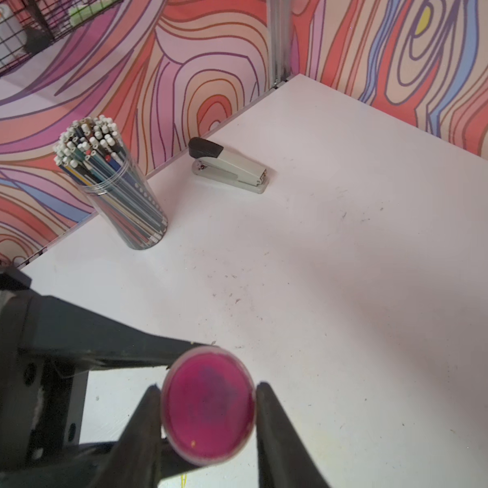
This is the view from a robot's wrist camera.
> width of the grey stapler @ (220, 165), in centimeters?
5.1 cm
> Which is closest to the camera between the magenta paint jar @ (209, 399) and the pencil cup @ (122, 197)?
The magenta paint jar
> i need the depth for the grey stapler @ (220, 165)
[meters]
0.473 m
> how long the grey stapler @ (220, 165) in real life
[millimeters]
143 mm
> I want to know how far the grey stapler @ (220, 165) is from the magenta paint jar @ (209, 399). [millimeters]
418 mm
